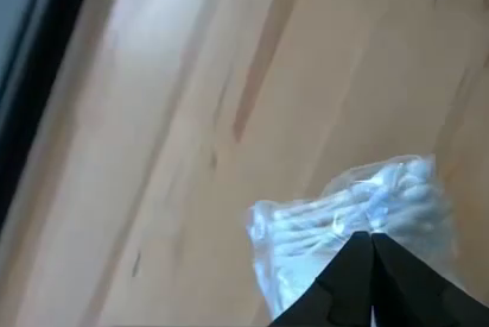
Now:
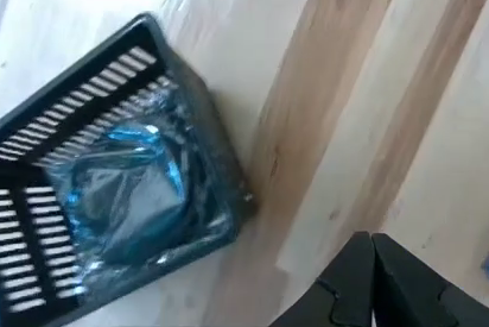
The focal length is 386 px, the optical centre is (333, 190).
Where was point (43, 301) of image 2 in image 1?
out of view
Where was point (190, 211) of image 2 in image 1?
out of view
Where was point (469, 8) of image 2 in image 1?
out of view
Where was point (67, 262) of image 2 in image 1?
out of view
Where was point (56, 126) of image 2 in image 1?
out of view
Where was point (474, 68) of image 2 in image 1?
out of view
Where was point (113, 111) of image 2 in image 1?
out of view
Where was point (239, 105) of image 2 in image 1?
out of view
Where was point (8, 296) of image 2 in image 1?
out of view
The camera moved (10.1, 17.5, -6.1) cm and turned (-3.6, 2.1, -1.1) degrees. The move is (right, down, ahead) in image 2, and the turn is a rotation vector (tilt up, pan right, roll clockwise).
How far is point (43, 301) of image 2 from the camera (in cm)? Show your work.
Match in image 1: out of view, so can't triangulate
Estimated depth ~ 21.8 cm
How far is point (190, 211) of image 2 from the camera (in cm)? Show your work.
Match in image 1: out of view, so can't triangulate
Estimated depth ~ 20.7 cm
